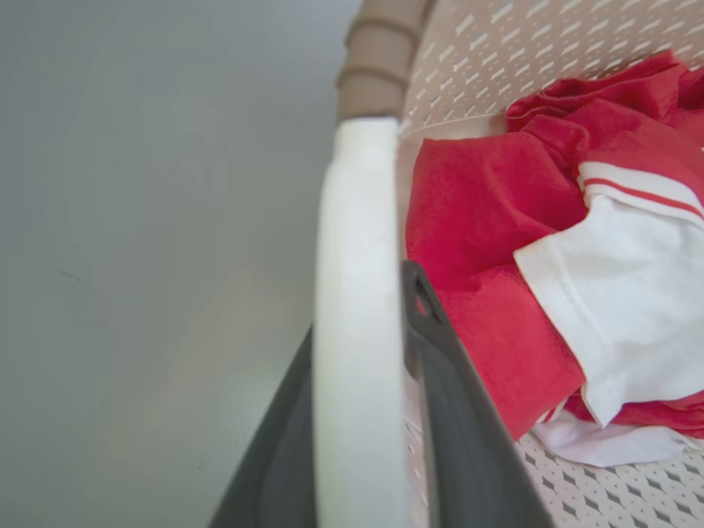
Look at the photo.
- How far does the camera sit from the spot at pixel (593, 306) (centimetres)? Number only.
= 13.5
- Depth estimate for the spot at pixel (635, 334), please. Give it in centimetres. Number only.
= 13.6
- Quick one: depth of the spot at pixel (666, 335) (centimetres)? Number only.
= 13.6
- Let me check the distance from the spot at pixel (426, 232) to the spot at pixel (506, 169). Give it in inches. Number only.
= 1.5
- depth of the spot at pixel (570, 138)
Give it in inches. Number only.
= 5.5
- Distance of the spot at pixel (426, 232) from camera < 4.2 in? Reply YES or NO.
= NO
